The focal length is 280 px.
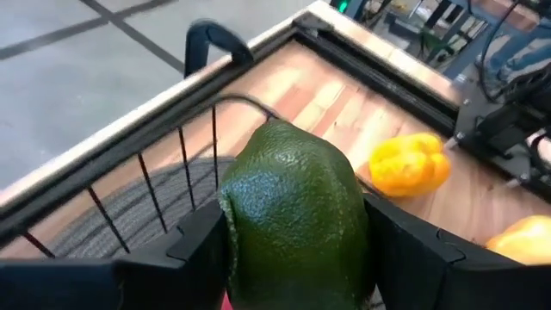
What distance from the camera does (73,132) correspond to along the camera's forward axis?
130.4 cm

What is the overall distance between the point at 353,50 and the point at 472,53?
1.068m

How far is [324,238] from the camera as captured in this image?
0.258ft

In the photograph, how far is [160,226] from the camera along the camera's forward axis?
0.249 meters

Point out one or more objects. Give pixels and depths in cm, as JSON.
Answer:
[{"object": "dark green bumpy fruit", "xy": [296, 211], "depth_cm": 8.0}]

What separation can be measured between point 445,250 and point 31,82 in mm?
1893

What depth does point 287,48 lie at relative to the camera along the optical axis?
469 mm

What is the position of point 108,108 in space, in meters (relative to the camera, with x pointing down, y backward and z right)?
(-0.251, -1.429, -0.874)

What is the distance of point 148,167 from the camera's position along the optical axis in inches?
11.10

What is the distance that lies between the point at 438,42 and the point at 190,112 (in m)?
2.593

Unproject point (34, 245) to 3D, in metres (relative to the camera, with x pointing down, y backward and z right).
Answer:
(0.068, -0.213, -0.187)

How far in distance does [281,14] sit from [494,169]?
2.399 m

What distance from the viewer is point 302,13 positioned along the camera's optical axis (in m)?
0.520

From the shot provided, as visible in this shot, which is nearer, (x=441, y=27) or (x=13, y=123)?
(x=13, y=123)

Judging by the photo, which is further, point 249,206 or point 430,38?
point 430,38

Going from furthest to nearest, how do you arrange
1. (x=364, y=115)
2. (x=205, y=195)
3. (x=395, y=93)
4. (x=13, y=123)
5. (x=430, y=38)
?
(x=430, y=38) > (x=13, y=123) > (x=395, y=93) > (x=364, y=115) > (x=205, y=195)

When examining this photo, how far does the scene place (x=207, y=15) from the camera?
215.2 cm

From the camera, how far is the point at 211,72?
0.373m
